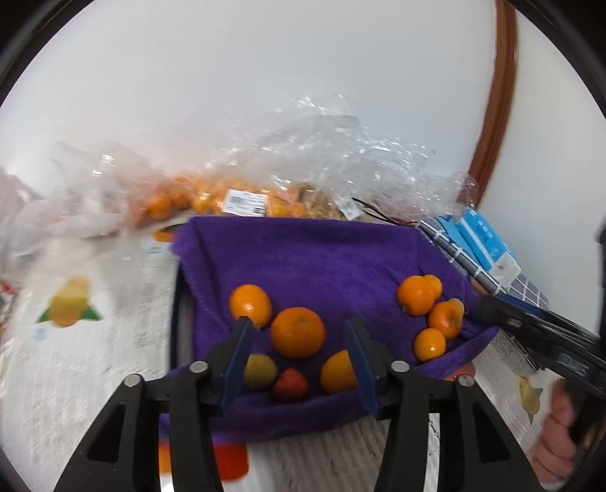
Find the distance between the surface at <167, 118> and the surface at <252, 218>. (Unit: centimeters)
23.9 centimeters.
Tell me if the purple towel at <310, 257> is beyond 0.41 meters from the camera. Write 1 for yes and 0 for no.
0
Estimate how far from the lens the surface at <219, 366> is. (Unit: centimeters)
7.5 centimeters.
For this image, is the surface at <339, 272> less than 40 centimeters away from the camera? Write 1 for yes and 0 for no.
1
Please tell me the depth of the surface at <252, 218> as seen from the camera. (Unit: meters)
0.253 meters.
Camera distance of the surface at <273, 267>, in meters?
0.246 meters.
